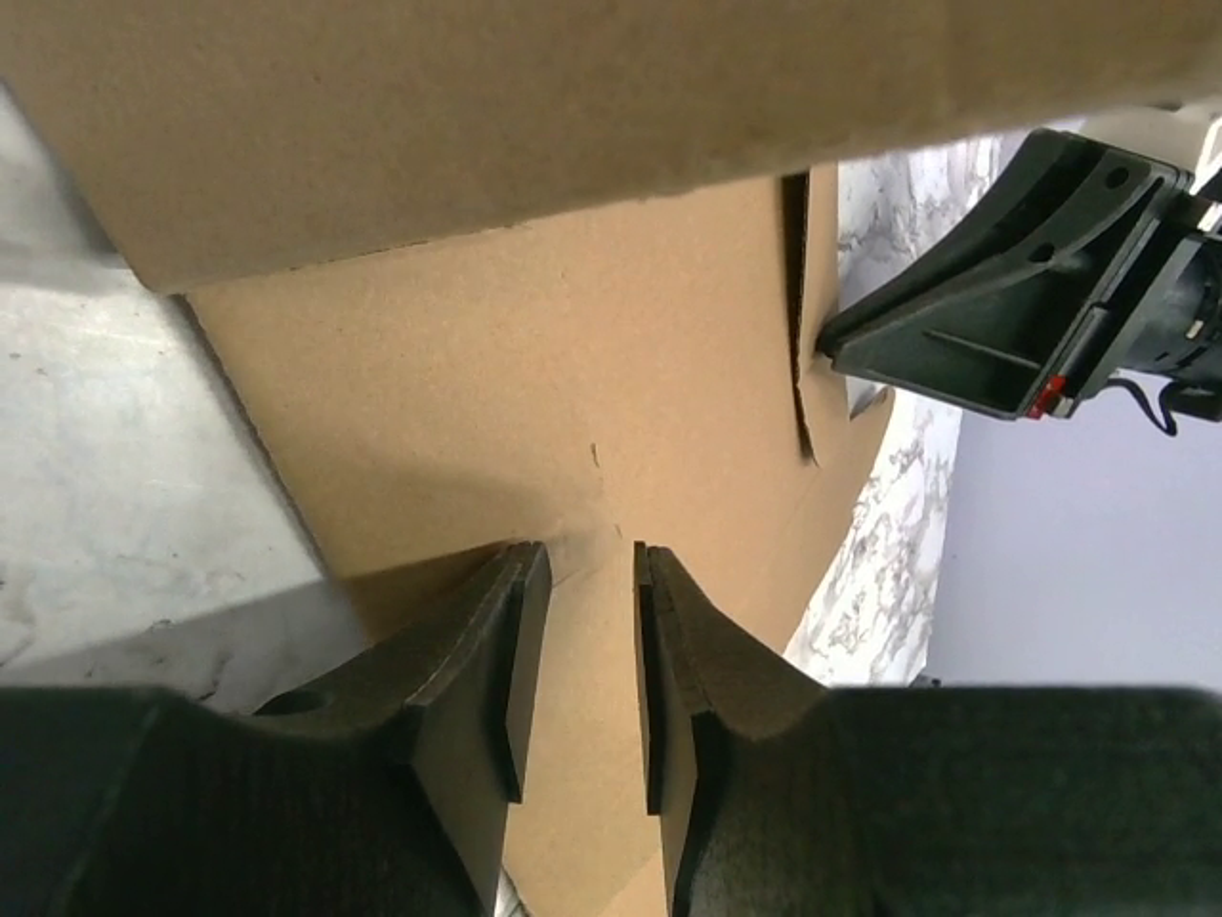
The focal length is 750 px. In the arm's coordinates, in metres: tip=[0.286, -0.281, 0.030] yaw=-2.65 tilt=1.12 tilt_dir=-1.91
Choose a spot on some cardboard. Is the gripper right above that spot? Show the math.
Cardboard: pixel (243, 138)
Where the gripper would land: (505, 544)
Error right in the picture ≈ -0.070 m
Error up in the picture ≈ 0.067 m
Picture right, in the arm's axes = (cos(yaw), sin(yaw)) = (cos(-2.65), sin(-2.65)) = (-0.882, -0.472)
Picture up, in the arm's axes = (-sin(yaw), cos(yaw)) = (0.472, -0.882)
Move = error right * picture right + error up * picture up = -0.070 * (-0.882, -0.472) + 0.067 * (0.472, -0.882) = (0.093, -0.026) m
Target = tip + move = (0.286, -0.281) + (0.093, -0.026) = (0.379, -0.307) m
Length of the move = sqrt(0.093^2 + (-0.026)^2) = 0.097 m
Lined up (within 0.02 m)? 0.097 >= 0.02, so no
